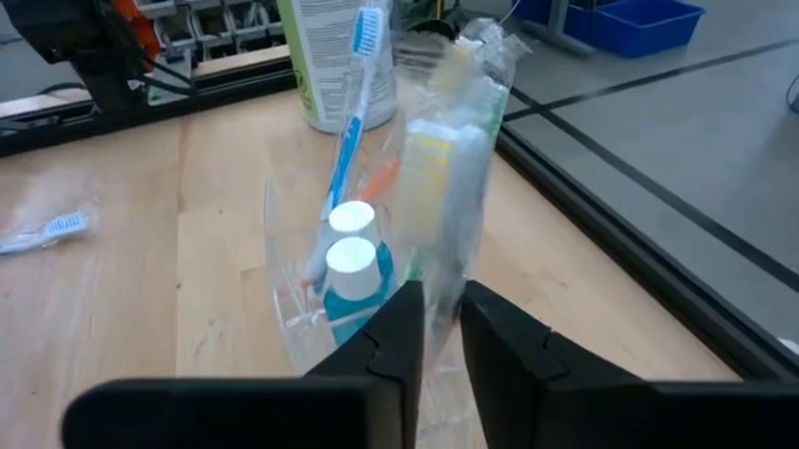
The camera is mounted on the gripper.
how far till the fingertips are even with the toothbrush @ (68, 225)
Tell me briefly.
Approximately 0.228 m.
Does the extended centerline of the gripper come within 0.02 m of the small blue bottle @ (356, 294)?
no
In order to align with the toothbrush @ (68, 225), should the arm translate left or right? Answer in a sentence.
Pretty sure it's left.
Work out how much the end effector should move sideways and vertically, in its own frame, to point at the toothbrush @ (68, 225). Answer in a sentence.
The sideways and vertical offset from the gripper's axis to the toothbrush @ (68, 225) is 0.299 m to the left and 0.065 m down.
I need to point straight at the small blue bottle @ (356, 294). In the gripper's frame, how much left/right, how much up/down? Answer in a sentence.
Go 0.030 m to the left and 0.036 m down.
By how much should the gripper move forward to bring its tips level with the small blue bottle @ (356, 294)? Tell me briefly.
About 0.062 m along the axis.
